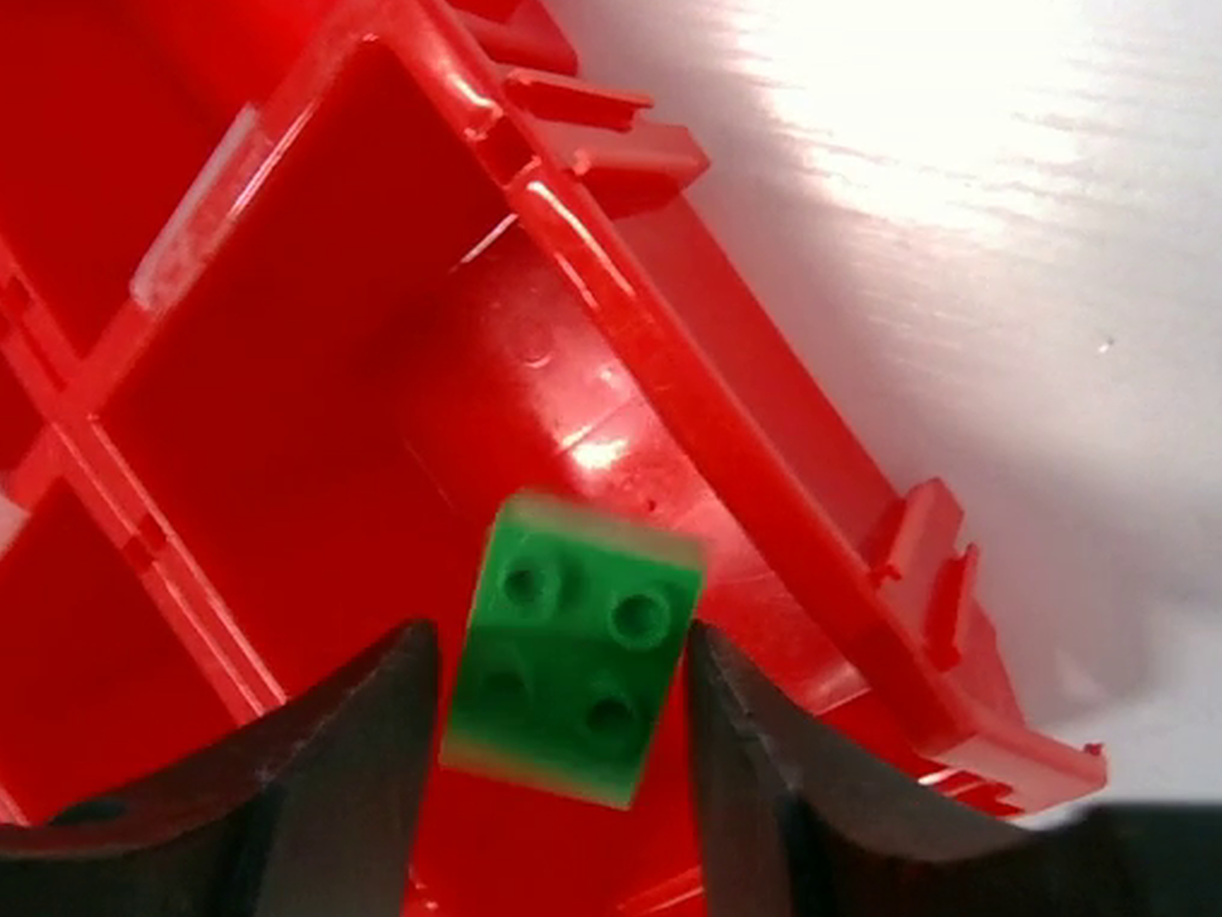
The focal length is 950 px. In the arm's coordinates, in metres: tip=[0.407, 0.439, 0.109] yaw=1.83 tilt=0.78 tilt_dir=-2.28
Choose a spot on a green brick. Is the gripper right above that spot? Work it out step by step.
Green brick: at (573, 643)
Spot straight below the gripper: (557, 644)
Gap right in the image ≈ 0.007 m
Gap up in the image ≈ 0.004 m
Image right, in the arm's axes = (cos(yaw), sin(yaw)) = (cos(1.83), sin(1.83)) = (-0.256, 0.967)
Image up, in the arm's axes = (-sin(yaw), cos(yaw)) = (-0.967, -0.256)
Move = gap right × image right + gap up × image up = 0.007 × (-0.256, 0.967) + 0.004 × (-0.967, -0.256) = (-0.006, 0.006) m
Target = tip + move = (0.407, 0.439) + (-0.006, 0.006) = (0.401, 0.445) m
Length of the move = √((-0.006)² + 0.006²) = 0.008 m
Lined up (within 0.02 m)? 0.008 < 0.02, so yes
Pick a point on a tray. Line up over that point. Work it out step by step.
Tray: at (167, 434)
Spot straight below the gripper: (557, 644)
Gap right in the image ≈ -0.097 m
Gap up in the image ≈ 0.026 m
Image right, in the arm's axes = (cos(yaw), sin(yaw)) = (cos(1.83), sin(1.83)) = (-0.256, 0.967)
Image up, in the arm's axes = (-sin(yaw), cos(yaw)) = (-0.967, -0.256)
Move = gap right × image right + gap up × image up = -0.097 × (-0.256, 0.967) + 0.026 × (-0.967, -0.256) = (0.000, -0.100) m
Target = tip + move = (0.407, 0.439) + (0.000, -0.100) = (0.407, 0.339) m
Length of the move = √(0.000² + (-0.100)²) = 0.100 m
Lined up before the move (within 0.02 m)? 0.100 ≥ 0.02, so no
